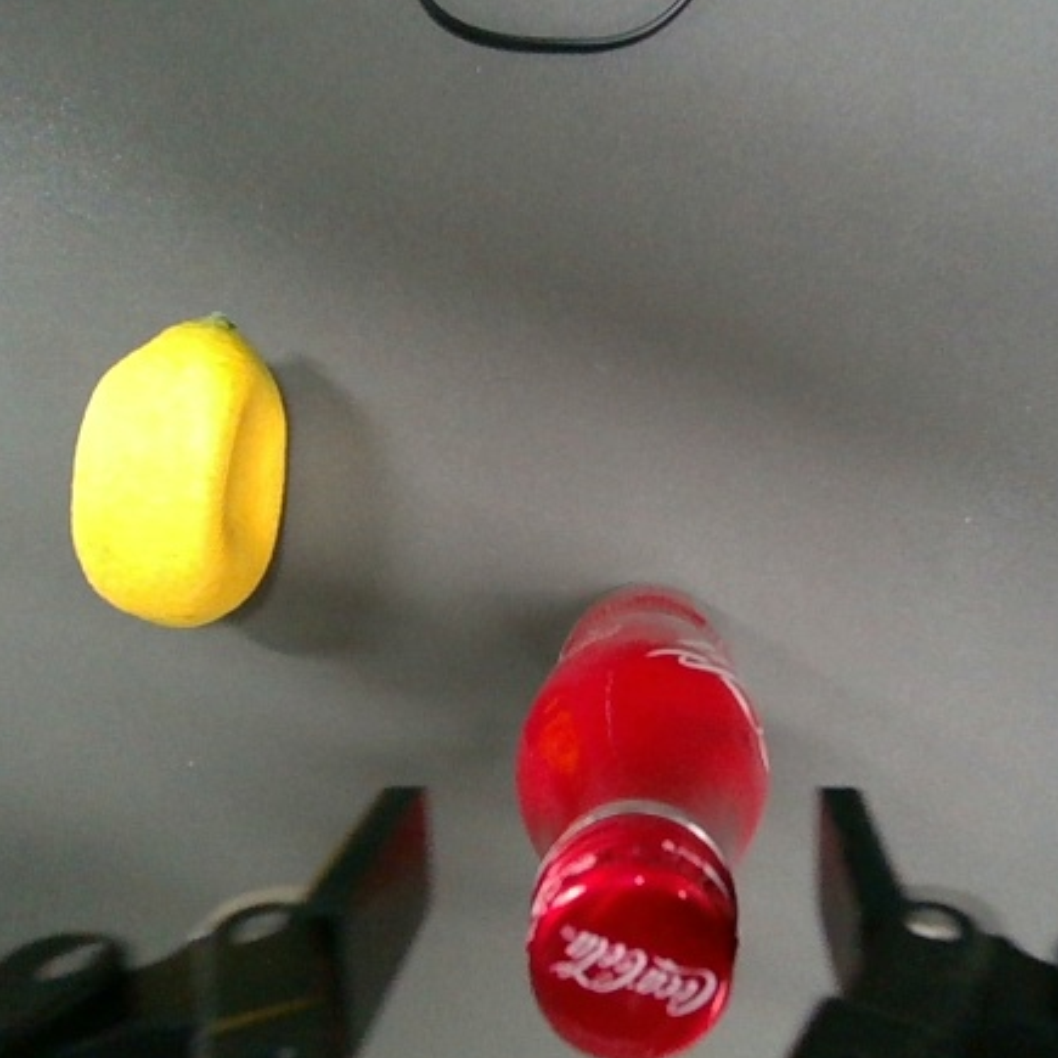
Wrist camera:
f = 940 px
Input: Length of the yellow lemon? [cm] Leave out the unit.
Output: 8.0
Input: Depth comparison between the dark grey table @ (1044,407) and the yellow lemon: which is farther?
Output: dark grey table
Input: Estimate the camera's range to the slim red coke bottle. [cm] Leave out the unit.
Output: 11.6
